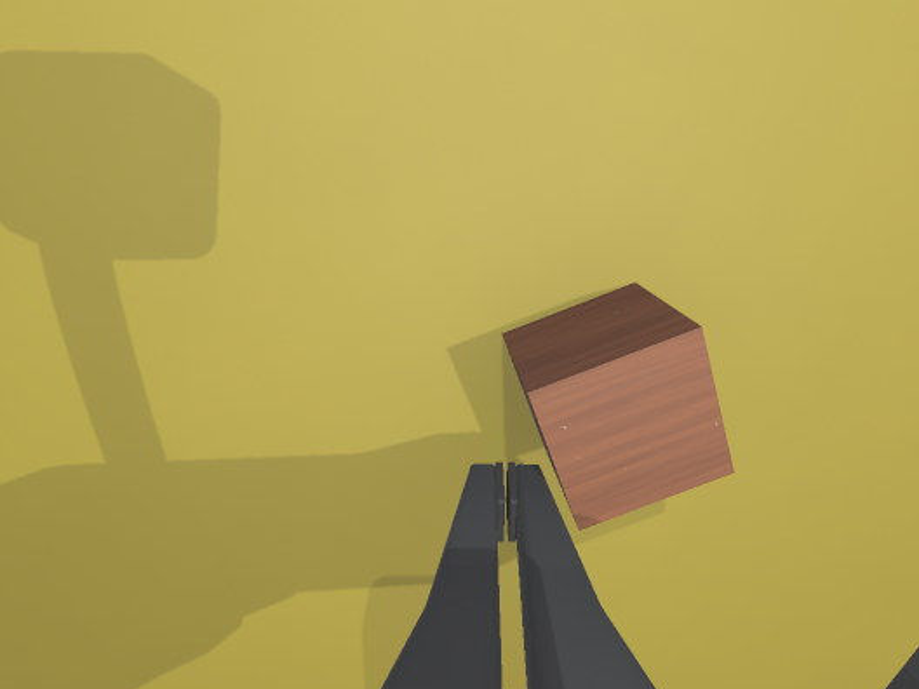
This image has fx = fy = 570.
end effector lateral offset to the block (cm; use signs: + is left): -2.5
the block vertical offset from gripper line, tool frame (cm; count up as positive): 3.3
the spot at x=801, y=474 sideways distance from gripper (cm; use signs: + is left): -10.2
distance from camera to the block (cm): 12.7
